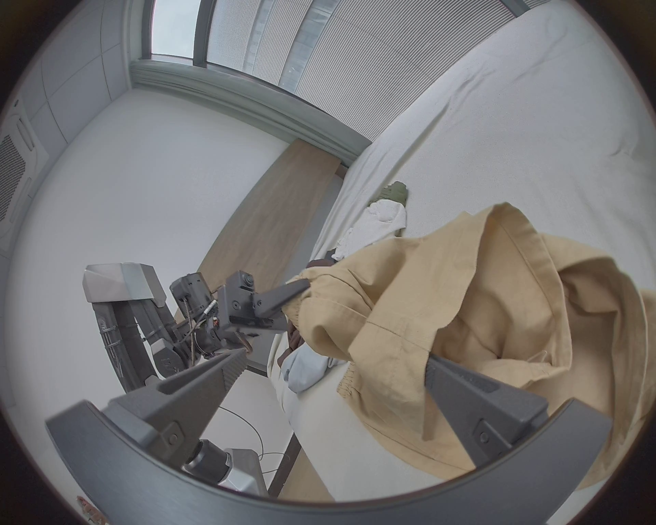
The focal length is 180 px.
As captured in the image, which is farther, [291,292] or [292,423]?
[292,423]

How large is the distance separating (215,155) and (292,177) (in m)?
0.561

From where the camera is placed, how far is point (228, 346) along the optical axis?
0.198 metres

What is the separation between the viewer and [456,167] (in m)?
0.258

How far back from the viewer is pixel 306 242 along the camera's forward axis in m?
0.995

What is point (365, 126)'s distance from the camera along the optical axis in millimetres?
1040

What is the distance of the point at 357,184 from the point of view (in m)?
0.809

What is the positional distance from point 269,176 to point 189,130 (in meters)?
0.783

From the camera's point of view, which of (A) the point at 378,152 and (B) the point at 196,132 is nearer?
(A) the point at 378,152

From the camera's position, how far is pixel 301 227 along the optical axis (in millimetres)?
989

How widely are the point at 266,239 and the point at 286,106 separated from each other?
904 mm

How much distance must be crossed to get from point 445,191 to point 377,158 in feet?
1.922

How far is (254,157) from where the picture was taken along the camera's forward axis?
1.068 metres

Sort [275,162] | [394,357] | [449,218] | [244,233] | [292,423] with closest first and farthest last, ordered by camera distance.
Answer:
1. [394,357]
2. [449,218]
3. [292,423]
4. [244,233]
5. [275,162]

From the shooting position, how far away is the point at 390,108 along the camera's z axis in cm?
86.5

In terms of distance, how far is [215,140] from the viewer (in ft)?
3.178

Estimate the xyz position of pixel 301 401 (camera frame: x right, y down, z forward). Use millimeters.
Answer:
(-62, 327, 352)

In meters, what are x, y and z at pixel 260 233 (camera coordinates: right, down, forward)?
(-0.353, -0.159, 0.898)

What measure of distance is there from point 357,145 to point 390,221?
41.38 inches

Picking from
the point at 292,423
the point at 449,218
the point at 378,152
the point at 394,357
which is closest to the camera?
the point at 394,357

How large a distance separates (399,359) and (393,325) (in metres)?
0.019

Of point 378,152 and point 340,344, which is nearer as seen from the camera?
point 340,344

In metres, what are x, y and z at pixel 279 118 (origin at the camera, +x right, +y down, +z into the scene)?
(-0.331, -1.011, 1.004)
